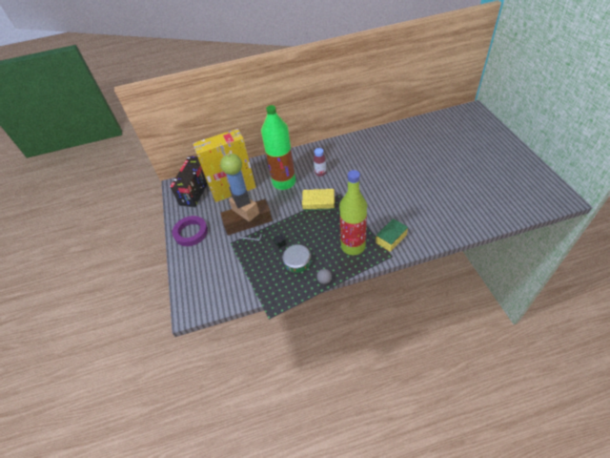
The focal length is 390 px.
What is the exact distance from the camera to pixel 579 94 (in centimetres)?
119.3

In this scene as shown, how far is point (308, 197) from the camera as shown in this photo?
134.9cm

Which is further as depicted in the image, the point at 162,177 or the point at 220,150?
the point at 162,177

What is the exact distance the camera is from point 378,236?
120.6cm

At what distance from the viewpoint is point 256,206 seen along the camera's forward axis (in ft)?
4.14

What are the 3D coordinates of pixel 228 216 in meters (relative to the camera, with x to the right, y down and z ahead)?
(-0.252, -0.042, 1.296)

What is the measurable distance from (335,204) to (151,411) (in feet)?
4.16

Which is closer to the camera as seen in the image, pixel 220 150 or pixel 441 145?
pixel 220 150

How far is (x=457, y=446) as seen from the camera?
1.58 metres

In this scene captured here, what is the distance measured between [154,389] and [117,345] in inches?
13.07

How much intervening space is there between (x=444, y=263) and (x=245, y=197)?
1.33 metres

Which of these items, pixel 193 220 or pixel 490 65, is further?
pixel 490 65

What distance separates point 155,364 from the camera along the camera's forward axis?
1.91 metres

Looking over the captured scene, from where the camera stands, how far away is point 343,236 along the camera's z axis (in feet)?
3.84

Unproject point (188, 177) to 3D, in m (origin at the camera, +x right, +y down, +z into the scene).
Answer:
(-0.405, -0.177, 1.369)

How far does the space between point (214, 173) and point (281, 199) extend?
0.25m

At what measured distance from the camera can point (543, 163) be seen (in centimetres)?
139.6
